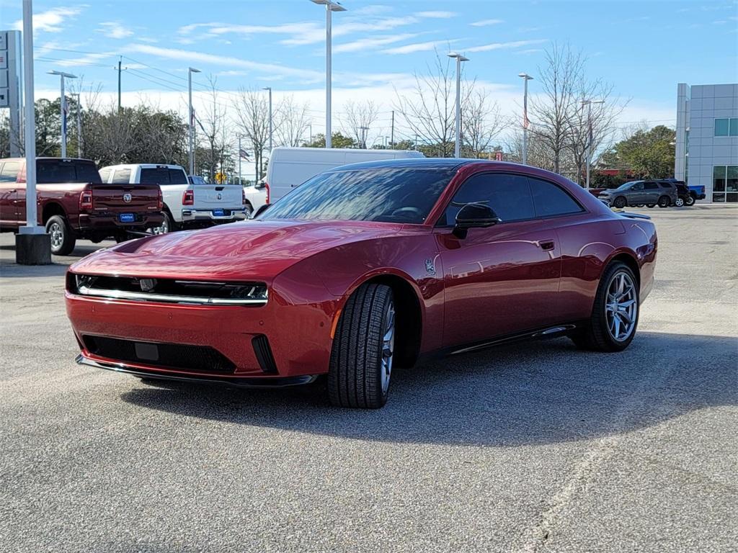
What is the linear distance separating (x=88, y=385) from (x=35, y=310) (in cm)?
437

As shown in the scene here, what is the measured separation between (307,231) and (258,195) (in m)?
22.9

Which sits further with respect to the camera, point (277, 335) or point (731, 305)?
point (731, 305)

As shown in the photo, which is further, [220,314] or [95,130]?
[95,130]

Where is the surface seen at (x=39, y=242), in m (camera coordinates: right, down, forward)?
(-5.68, -0.59, 15.06)

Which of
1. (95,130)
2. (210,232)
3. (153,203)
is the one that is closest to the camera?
(210,232)

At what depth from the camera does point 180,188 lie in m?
21.6

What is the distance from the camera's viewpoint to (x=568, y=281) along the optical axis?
6312 millimetres

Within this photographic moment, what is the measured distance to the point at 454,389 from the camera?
17.5 ft

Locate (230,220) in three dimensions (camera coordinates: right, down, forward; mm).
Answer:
(-3579, -1441, 22547)

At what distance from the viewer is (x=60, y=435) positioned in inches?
169

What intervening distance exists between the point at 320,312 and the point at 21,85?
22.7m

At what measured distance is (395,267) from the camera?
4.82 m

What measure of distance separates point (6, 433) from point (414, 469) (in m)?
2.08

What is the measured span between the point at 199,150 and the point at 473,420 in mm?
55761

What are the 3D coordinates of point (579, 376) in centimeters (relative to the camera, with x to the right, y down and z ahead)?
(140, 67, 580)

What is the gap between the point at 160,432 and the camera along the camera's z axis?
14.3ft

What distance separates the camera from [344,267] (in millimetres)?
4594

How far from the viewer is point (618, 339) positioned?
6.74 m

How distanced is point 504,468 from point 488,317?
187cm

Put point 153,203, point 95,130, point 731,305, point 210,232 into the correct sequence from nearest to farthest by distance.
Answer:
point 210,232
point 731,305
point 153,203
point 95,130

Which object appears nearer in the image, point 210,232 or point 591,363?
point 210,232

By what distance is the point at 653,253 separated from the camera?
738 centimetres
